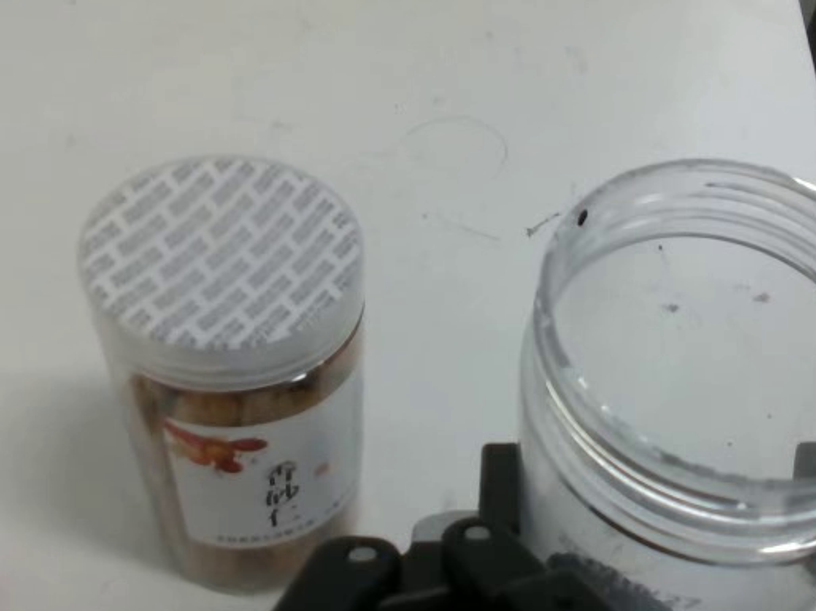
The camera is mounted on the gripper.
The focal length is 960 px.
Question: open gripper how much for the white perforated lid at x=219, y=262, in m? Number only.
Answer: 0.06

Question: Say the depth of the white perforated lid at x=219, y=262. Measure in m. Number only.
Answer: 0.22

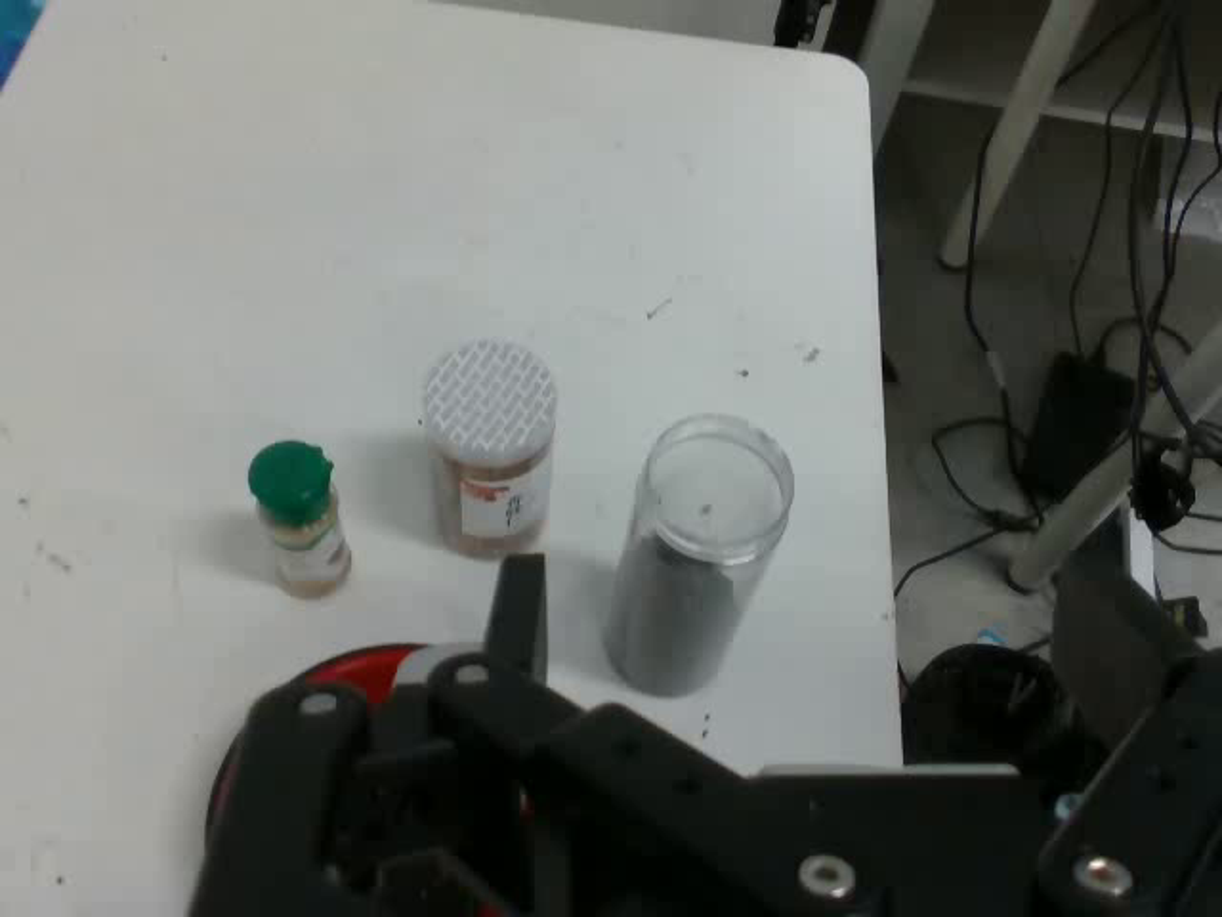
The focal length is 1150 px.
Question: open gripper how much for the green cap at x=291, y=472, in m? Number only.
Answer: 0.04

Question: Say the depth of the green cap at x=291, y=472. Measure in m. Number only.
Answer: 0.53

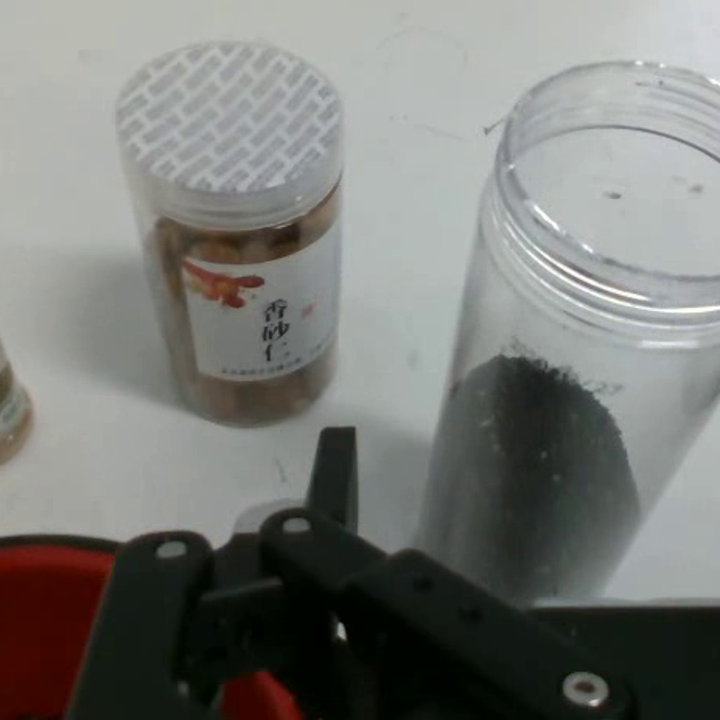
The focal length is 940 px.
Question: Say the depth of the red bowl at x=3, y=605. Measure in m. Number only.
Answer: 0.25

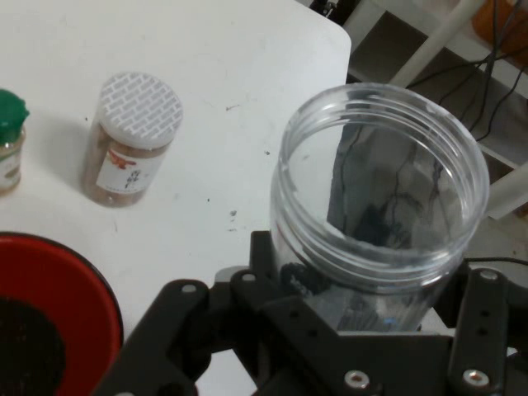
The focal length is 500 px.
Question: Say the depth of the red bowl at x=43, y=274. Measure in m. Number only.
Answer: 0.38

